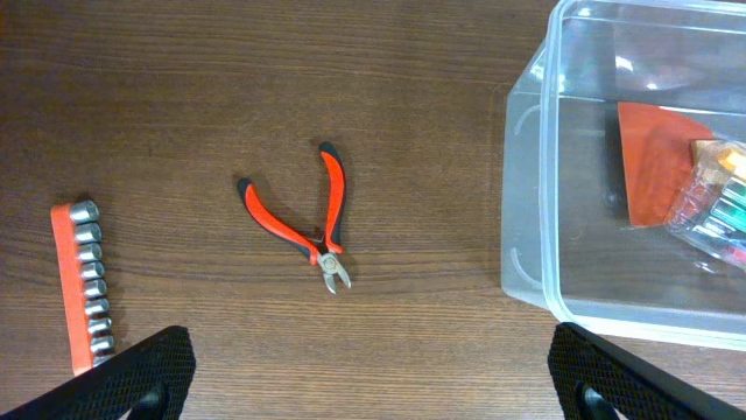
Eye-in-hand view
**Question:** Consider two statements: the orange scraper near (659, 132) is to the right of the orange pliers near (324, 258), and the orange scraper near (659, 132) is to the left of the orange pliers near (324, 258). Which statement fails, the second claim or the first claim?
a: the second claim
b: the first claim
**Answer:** a

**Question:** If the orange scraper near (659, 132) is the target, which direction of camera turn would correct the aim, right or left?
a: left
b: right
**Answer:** b

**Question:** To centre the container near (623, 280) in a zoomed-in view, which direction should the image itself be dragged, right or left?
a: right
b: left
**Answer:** b

